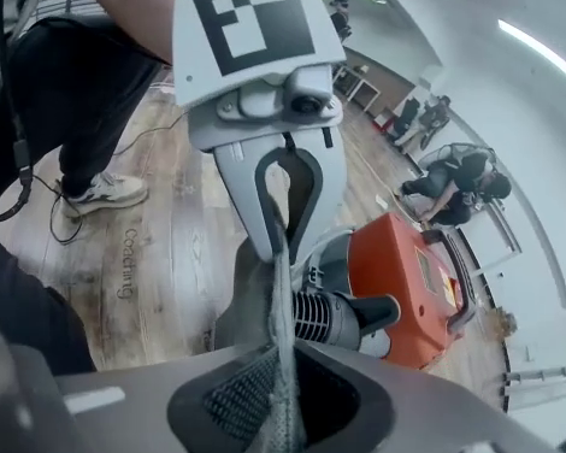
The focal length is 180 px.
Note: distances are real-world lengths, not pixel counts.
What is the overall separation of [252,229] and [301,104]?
0.095 metres

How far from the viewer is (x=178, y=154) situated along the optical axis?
67.3 cm

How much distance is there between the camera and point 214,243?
53.1 centimetres

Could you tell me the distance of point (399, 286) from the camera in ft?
0.573

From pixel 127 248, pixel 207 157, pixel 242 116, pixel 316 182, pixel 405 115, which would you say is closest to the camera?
pixel 242 116

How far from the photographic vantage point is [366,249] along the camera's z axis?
0.755 feet

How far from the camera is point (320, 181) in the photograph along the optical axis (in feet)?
0.472

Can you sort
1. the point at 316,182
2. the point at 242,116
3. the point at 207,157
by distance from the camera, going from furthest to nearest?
the point at 207,157 > the point at 316,182 > the point at 242,116

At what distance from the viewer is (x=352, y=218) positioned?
938 mm

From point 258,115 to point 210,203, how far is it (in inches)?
21.67

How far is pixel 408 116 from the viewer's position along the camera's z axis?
9.553ft

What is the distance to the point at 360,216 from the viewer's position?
0.995 m

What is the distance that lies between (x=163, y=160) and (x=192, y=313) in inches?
22.47

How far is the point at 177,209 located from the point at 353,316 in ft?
1.895

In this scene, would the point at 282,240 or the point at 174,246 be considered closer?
the point at 282,240

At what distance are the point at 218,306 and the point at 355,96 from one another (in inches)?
206.64

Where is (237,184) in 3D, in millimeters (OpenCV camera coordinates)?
(-33, -31, 131)

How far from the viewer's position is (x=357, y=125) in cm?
248.8

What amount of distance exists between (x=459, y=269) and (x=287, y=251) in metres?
0.237

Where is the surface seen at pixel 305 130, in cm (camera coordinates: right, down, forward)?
(1.6, -7.2, 13.0)

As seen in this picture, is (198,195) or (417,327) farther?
(198,195)

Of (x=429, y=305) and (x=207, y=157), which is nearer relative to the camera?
(x=429, y=305)

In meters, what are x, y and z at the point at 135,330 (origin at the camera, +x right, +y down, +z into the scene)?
(-0.346, 0.227, 0.312)
